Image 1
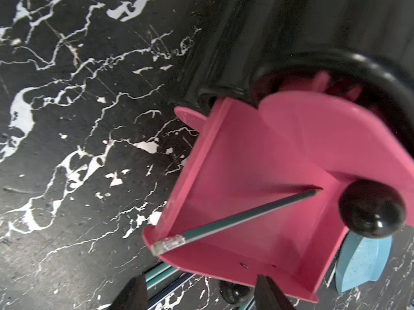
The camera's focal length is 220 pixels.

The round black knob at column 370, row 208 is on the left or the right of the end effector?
Right, that's it.
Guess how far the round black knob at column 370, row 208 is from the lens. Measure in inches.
Estimated at 4.7 inches.
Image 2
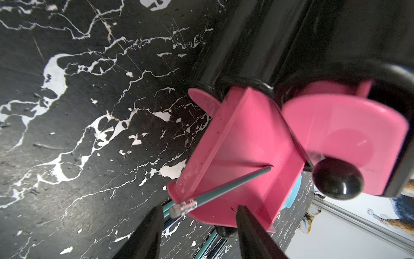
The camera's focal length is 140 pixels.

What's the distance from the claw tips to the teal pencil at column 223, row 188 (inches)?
My estimate: 1.4 inches.
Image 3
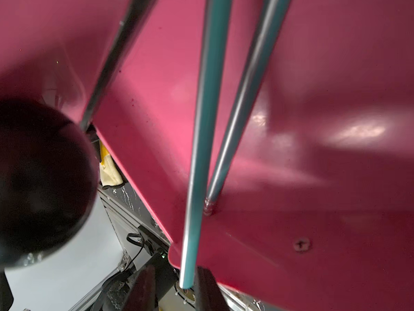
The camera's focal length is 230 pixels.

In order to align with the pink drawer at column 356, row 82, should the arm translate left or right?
The answer is right.
